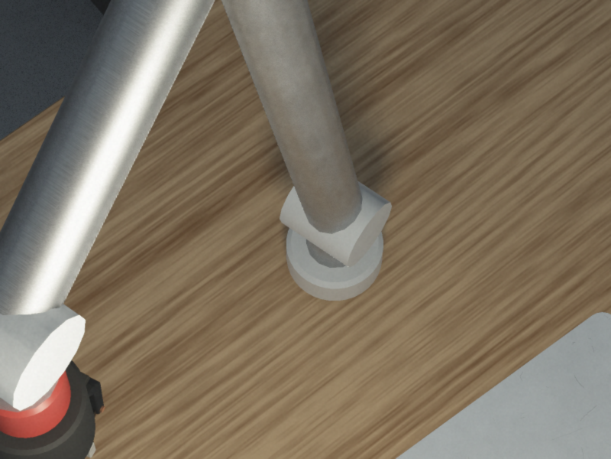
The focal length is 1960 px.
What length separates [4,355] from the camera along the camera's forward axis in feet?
3.376

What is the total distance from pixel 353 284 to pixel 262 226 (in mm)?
105

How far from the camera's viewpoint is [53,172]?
100.6cm

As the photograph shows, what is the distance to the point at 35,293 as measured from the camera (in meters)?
1.029

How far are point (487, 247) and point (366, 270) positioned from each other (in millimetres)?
115

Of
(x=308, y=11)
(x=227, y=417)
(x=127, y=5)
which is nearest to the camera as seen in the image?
(x=127, y=5)

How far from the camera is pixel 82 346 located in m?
1.614

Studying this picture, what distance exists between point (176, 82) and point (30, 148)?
0.140 m

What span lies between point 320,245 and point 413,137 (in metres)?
0.189

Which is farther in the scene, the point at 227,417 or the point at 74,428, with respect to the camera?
the point at 227,417

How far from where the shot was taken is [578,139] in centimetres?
168.9

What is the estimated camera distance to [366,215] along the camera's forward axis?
1.525 meters

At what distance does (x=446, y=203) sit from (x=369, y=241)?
127 mm

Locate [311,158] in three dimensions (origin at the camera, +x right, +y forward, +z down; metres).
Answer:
(0.004, 1.342, -0.048)

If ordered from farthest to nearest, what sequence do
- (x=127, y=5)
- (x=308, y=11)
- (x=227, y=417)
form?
(x=227, y=417) > (x=308, y=11) > (x=127, y=5)

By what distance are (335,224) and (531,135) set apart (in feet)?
0.861

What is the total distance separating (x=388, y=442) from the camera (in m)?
1.581

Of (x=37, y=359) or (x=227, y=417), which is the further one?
(x=227, y=417)

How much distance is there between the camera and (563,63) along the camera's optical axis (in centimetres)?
171.8

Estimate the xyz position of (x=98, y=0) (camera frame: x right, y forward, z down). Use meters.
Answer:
(-0.293, 2.769, -0.323)

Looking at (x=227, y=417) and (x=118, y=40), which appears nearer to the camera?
(x=118, y=40)

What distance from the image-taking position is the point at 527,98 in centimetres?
170.5

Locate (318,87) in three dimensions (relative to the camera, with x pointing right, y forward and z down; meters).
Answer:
(0.008, 1.233, -0.089)
